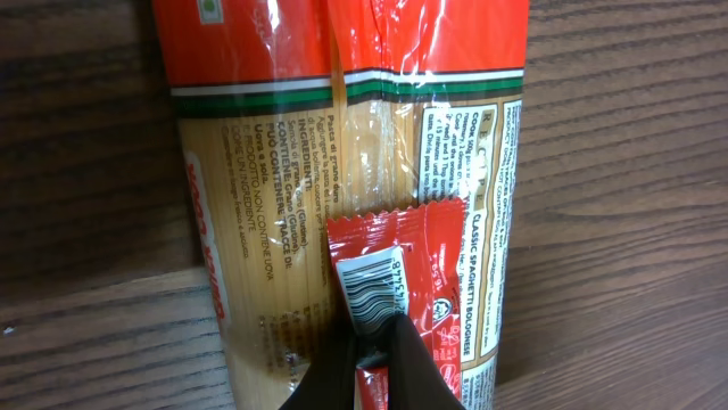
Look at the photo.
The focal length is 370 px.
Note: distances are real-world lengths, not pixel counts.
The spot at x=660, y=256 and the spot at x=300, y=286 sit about 20 cm from each other.
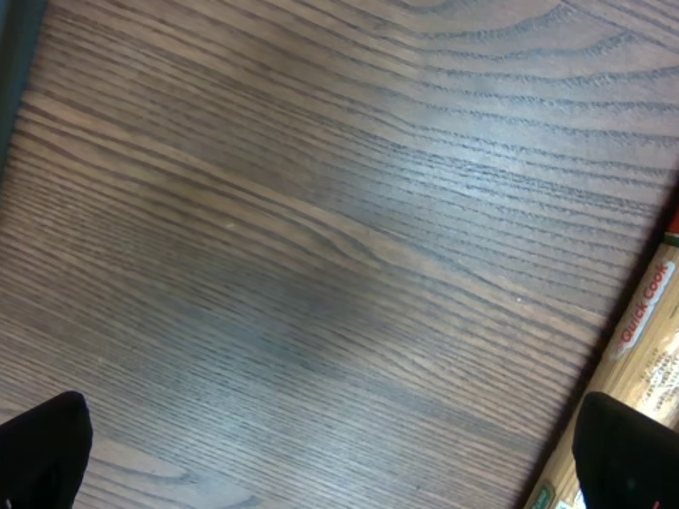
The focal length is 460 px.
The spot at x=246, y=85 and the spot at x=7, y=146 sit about 12 cm from each other.
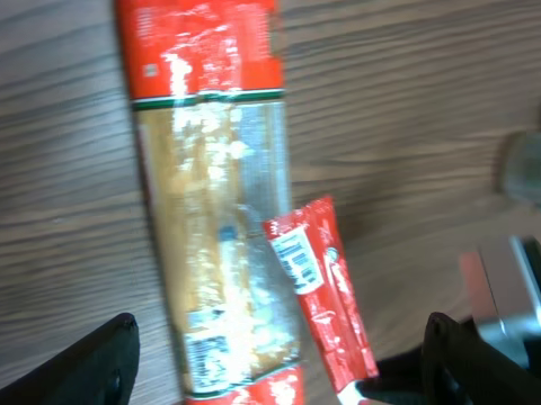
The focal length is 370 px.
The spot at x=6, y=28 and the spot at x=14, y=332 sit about 15 cm from each other.
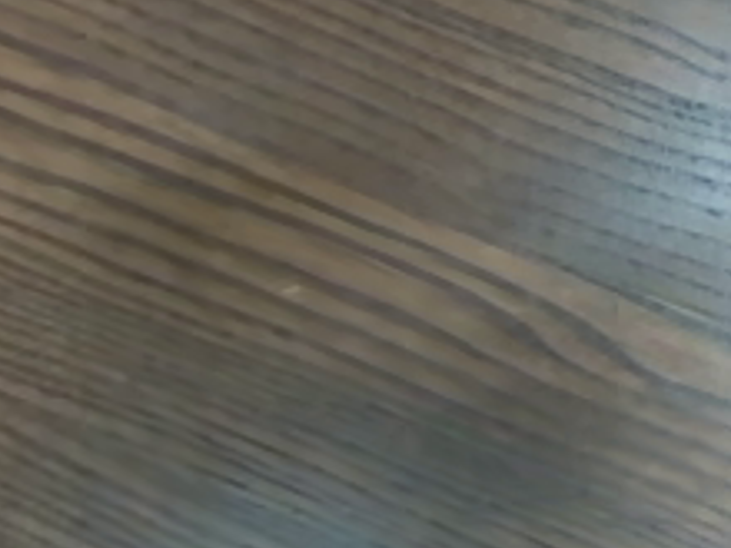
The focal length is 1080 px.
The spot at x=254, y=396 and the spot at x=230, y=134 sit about 5 cm from each other.
